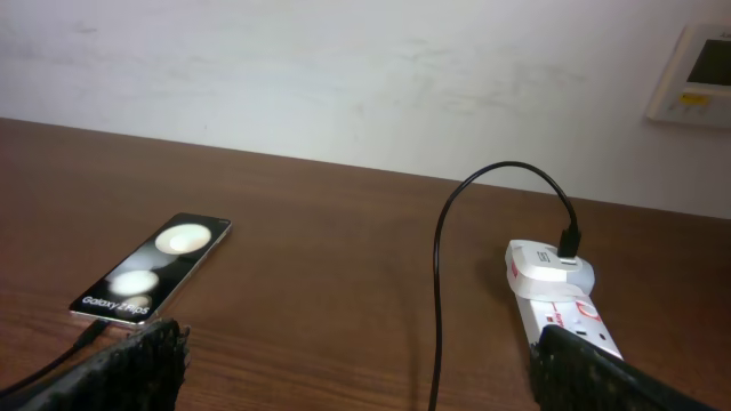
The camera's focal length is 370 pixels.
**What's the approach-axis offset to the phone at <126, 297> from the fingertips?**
Approximately 186 millimeters

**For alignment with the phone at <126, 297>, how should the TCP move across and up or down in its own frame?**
208 millimeters to the left, 137 millimeters down

